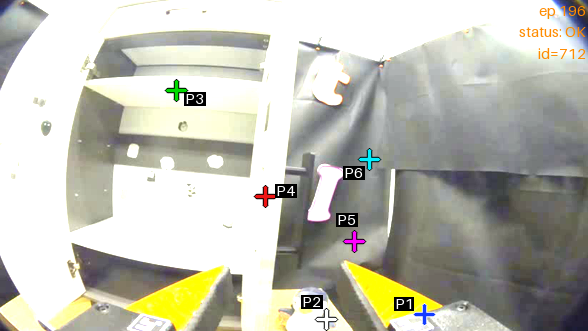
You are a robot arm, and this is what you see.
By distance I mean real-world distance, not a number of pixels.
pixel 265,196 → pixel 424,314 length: 0.171 metres
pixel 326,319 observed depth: 0.539 metres
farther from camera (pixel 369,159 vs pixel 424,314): pixel 369,159
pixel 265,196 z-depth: 0.209 metres
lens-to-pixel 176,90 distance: 0.464 metres
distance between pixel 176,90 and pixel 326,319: 0.831 metres
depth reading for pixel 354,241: 1.079 metres
